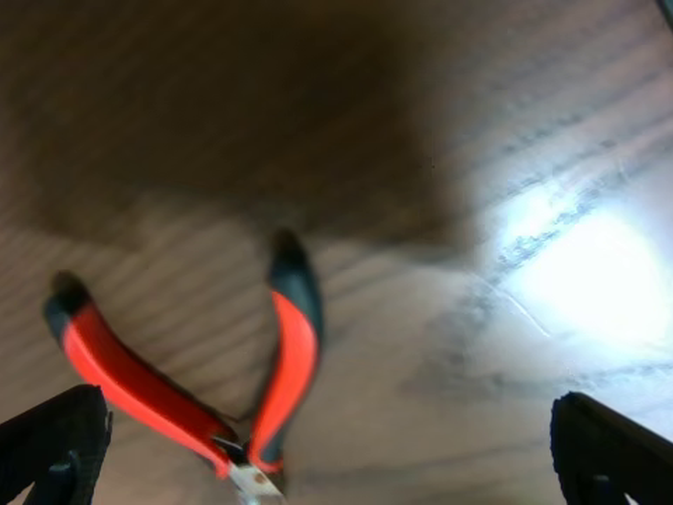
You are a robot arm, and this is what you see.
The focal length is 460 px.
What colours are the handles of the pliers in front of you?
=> Red and black
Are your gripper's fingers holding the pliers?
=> No, they aren't.
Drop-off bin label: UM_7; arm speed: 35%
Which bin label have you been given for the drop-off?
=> UM_7
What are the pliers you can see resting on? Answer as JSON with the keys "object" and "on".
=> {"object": "pliers", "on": "brown wood-grain surface"}
I wonder if pixel x=289, y=265 is further away from the camera than pixel x=135, y=345.
=> no
